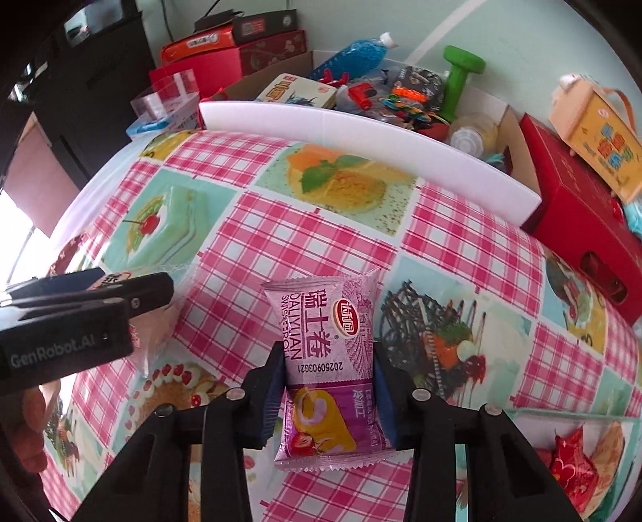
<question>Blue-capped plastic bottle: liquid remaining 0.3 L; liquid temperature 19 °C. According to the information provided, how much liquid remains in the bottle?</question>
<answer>0.3 L</answer>
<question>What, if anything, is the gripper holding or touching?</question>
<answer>The gripper has a pink packaged snack between its black jaws.</answer>
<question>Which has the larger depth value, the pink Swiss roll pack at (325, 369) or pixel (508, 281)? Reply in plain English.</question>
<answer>Comparing how far the pink Swiss roll pack at (325, 369) and pixel (508, 281) are from the camera, the farther is pixel (508, 281).</answer>
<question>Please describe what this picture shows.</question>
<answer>A black gripper is positioned around a pink snack packet above a table with a pink checked, food-themed covering, while a box of assorted items and several red boxes stand behind it.</answer>
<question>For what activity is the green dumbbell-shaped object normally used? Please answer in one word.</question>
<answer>Exercise</answer>
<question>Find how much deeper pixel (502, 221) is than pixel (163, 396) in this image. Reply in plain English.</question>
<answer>The depth gap between pixel (163, 396) and the farther pixel (502, 221) is 43 mm.</answer>
